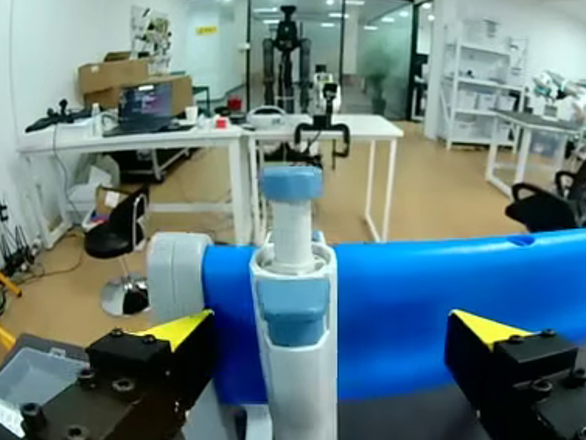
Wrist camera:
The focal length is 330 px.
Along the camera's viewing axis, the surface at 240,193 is 169 cm out.
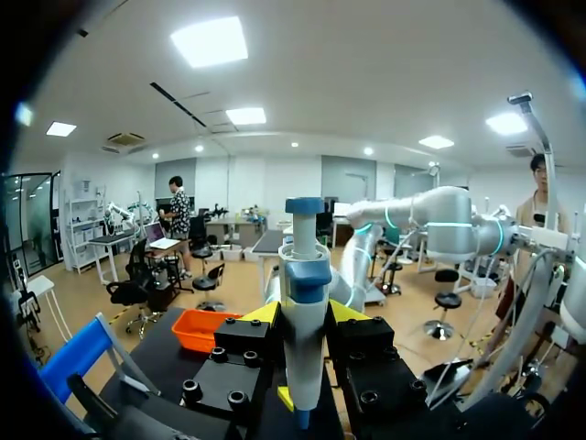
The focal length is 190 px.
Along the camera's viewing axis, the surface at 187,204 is 255 cm out.
